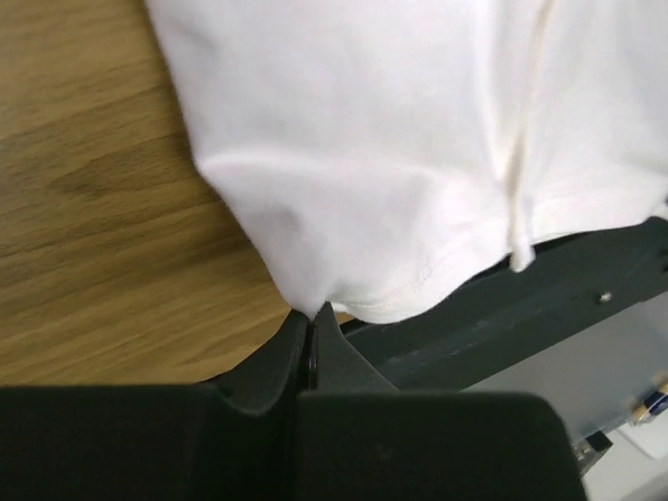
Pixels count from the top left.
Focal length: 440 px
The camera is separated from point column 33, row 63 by 9.9 cm.
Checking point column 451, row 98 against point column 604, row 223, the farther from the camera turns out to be point column 604, row 223.
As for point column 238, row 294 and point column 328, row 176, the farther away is point column 238, row 294.
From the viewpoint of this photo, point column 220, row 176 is 12.9 cm away.
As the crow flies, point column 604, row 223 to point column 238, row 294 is 18.2 cm.
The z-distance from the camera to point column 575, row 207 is 20.4 cm.
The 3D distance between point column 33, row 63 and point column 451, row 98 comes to 11.6 cm.
